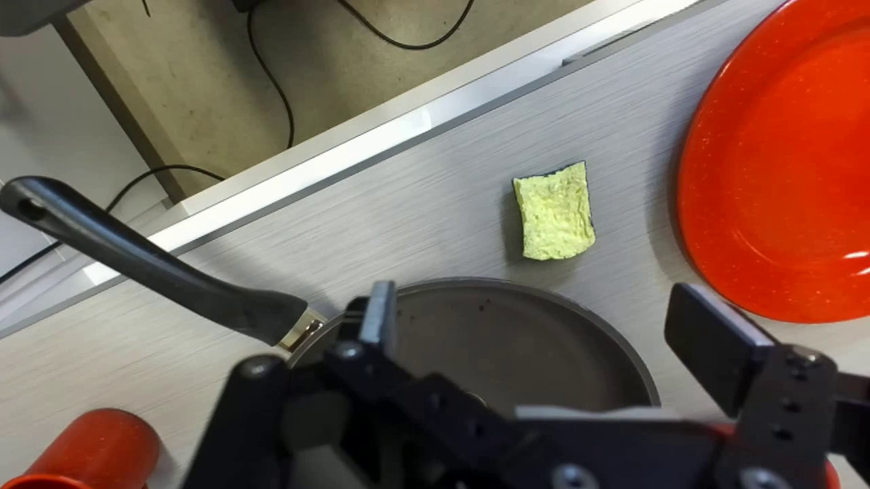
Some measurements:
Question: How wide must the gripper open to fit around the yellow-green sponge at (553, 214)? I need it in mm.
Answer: 50 millimetres.

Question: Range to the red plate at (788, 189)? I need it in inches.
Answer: 14.6 inches.

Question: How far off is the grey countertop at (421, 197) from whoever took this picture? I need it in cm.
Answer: 37.1 centimetres.

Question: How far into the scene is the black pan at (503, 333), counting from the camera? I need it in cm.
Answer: 41.2 centimetres.

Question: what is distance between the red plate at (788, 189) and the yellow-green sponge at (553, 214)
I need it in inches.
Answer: 7.0 inches.

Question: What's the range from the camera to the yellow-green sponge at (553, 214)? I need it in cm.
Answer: 36.4 centimetres.

